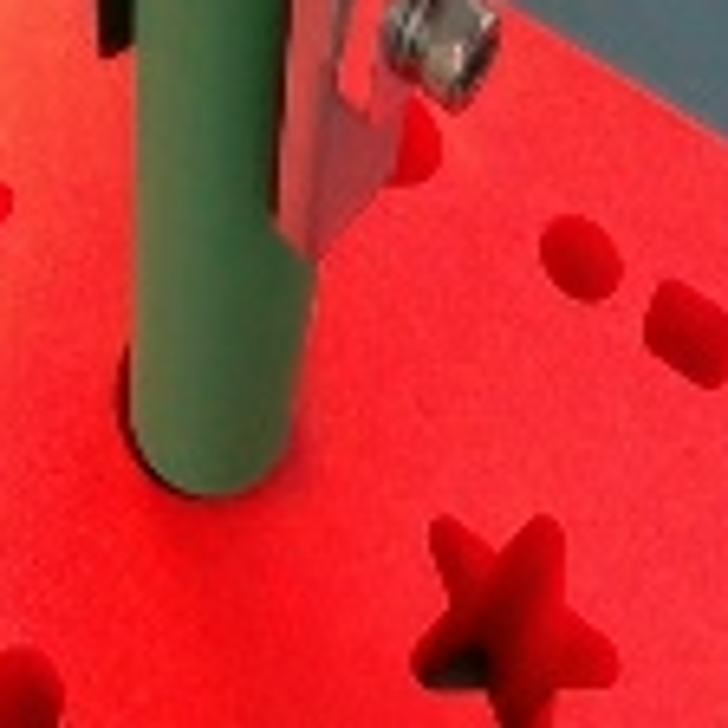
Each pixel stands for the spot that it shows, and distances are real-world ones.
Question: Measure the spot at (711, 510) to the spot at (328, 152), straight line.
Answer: About 0.118 meters apart.

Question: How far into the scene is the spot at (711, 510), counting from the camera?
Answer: Maybe 0.212 meters.

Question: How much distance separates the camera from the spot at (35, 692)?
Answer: About 0.179 meters.

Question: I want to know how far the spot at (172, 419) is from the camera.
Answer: The camera is 0.176 meters from the spot at (172, 419).

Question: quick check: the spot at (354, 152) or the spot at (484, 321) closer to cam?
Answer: The spot at (354, 152) is the nearer one.

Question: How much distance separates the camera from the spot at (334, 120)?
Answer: 0.125 meters from the camera.

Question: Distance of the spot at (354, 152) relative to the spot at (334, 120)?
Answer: It comes to 0.008 meters.

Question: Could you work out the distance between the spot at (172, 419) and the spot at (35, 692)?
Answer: Roughly 0.046 meters.

